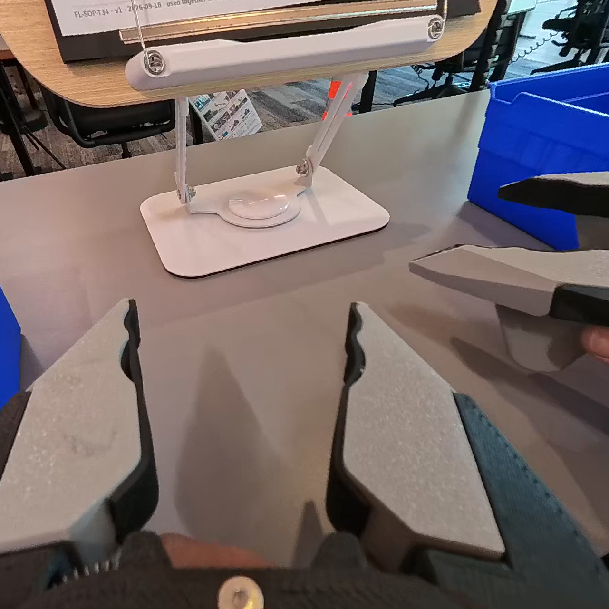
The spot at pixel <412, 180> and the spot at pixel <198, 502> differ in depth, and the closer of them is the spot at pixel <198, 502>.
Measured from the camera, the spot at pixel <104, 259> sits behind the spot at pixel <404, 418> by 245 millimeters.
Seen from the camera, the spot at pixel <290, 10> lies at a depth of 257 millimeters.
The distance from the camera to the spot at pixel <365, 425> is 82 millimeters.
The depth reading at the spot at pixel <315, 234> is 369 millimeters.
